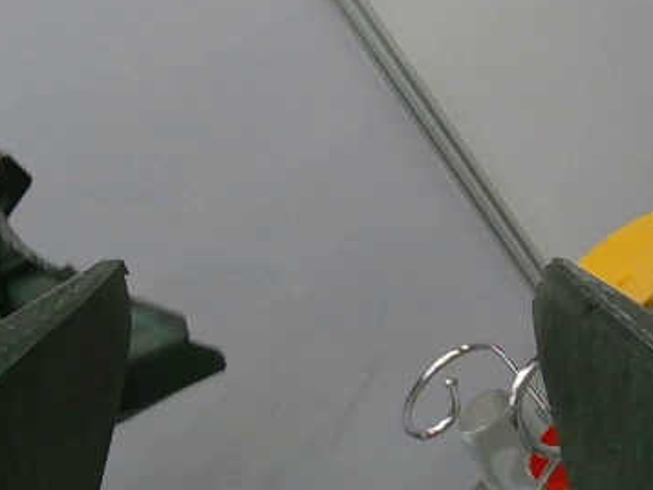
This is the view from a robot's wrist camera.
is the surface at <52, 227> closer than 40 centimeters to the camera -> no
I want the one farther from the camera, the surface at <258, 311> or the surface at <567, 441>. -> surface at <258, 311>
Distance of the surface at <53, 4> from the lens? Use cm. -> 84.3
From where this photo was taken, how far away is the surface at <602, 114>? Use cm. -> 84.7
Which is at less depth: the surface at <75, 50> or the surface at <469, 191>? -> surface at <75, 50>
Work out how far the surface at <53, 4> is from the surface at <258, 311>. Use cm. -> 40.5
